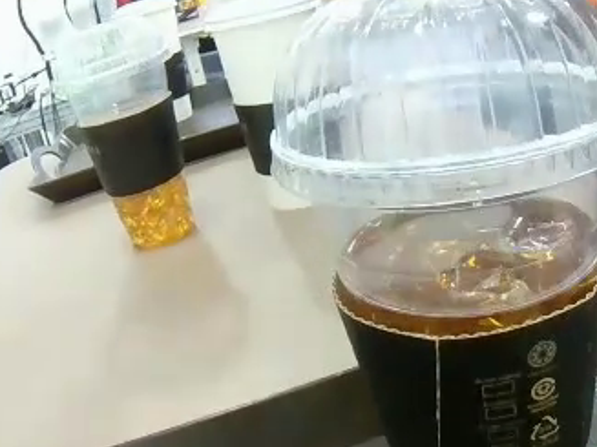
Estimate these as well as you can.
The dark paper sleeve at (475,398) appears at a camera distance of 15.4 centimeters.
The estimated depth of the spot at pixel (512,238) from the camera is 14.0 centimeters.
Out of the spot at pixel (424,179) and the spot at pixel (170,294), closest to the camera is the spot at pixel (424,179).
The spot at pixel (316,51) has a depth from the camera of 15.0 centimeters.
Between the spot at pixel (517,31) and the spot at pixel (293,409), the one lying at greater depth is the spot at pixel (293,409).
